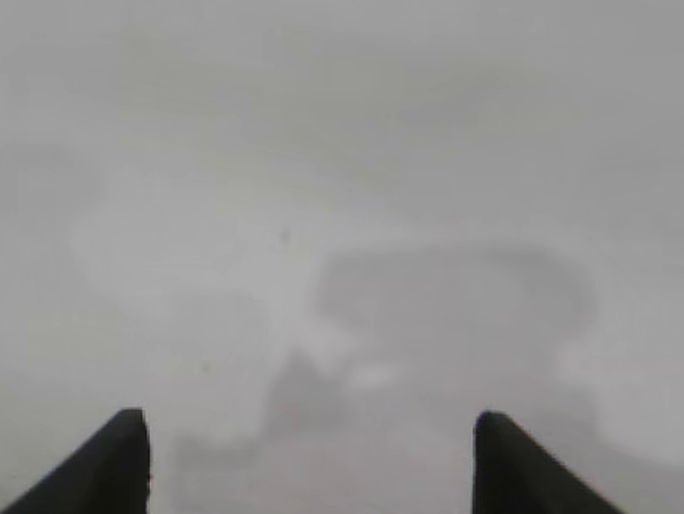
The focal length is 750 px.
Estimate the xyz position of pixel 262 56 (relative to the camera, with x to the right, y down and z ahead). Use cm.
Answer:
(-3.2, -8.0, 30.0)

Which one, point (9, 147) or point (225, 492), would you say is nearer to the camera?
point (225, 492)

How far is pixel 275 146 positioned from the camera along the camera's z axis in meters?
0.293

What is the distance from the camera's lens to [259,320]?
0.922 feet

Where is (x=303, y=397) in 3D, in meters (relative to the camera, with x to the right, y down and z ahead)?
(-0.014, 0.050, 0.267)

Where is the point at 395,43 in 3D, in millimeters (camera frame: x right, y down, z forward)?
(20, -82, 293)

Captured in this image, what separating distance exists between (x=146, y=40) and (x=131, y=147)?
0.046m

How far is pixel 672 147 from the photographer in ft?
0.888

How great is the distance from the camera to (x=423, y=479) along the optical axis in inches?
9.75

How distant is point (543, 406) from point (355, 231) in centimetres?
9.1

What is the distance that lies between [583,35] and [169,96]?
0.160m

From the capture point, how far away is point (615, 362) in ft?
0.860

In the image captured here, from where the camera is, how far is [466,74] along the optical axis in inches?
11.28

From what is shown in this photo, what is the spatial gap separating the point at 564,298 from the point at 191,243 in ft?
0.459

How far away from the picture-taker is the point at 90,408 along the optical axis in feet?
0.917

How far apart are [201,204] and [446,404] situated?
0.394 feet

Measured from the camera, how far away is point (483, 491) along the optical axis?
4.51 inches

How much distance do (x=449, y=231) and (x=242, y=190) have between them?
8.1cm

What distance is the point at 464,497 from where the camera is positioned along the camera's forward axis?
24.3cm
